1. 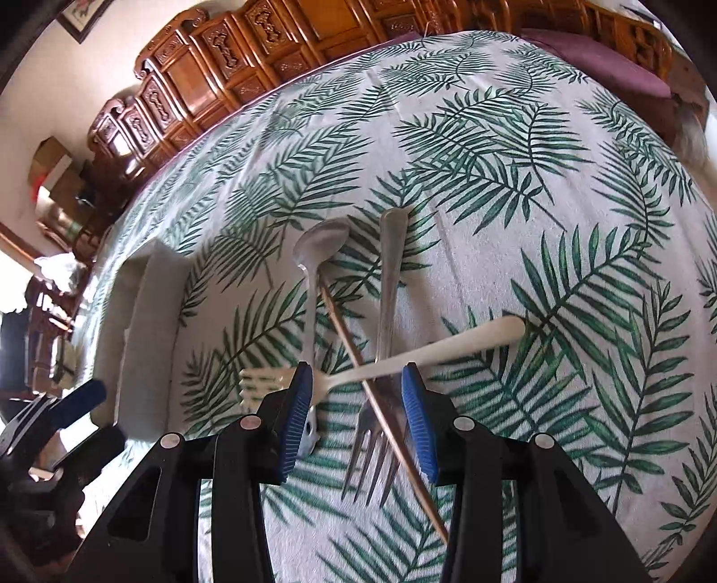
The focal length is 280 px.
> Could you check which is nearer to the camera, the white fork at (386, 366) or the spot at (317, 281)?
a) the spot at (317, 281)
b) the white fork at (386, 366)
b)
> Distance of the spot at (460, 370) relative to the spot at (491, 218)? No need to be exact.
4 inches
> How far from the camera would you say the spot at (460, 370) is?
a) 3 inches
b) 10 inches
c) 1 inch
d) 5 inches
d)
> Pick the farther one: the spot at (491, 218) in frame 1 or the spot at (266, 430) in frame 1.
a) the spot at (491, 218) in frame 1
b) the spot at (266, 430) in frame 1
a)
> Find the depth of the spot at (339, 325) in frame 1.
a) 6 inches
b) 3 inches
a)
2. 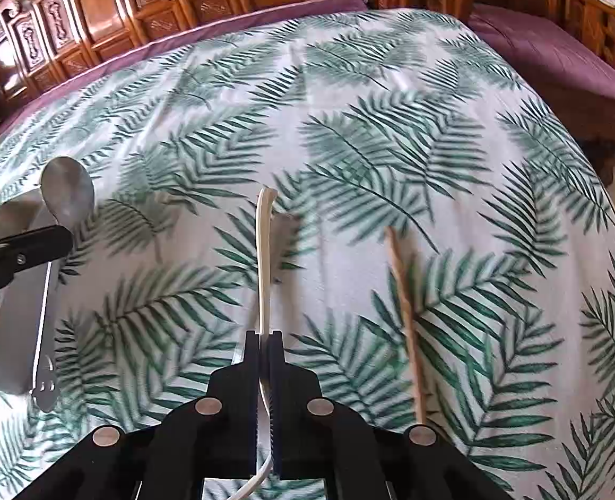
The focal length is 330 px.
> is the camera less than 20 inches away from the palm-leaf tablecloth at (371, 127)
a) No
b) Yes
b)
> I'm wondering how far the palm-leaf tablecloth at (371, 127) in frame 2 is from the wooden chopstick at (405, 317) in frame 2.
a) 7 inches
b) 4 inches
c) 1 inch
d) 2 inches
a)
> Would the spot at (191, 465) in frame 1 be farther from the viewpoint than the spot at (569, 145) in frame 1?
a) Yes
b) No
b)
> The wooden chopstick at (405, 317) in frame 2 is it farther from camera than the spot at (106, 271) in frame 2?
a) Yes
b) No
b)
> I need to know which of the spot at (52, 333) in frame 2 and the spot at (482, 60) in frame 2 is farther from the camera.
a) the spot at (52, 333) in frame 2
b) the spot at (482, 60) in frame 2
b)
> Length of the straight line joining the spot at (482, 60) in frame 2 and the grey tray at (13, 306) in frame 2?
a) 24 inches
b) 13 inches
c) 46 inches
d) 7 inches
a)
